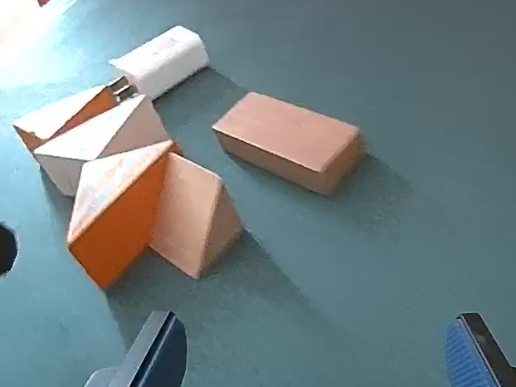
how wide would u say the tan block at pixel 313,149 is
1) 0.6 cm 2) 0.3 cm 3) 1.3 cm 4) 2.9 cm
4

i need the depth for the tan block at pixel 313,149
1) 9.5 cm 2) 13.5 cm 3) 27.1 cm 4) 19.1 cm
4

